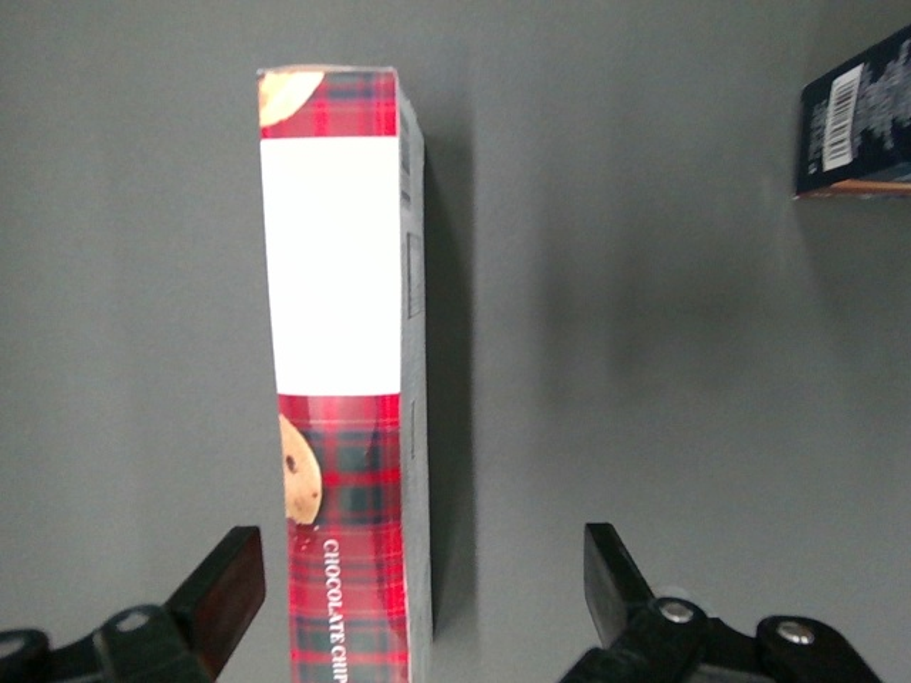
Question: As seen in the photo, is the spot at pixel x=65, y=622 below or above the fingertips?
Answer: below

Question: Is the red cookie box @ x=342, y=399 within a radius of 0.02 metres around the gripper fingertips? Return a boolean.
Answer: false

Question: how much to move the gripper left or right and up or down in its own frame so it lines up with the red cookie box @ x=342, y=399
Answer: left by 0.022 metres, up by 0.037 metres

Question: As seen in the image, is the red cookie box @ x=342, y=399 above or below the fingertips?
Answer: above

